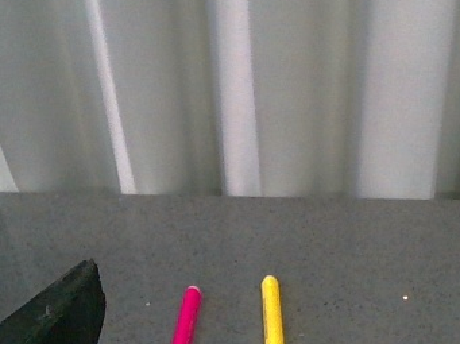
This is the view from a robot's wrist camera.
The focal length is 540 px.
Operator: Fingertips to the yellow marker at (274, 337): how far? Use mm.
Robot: Approx. 368 mm
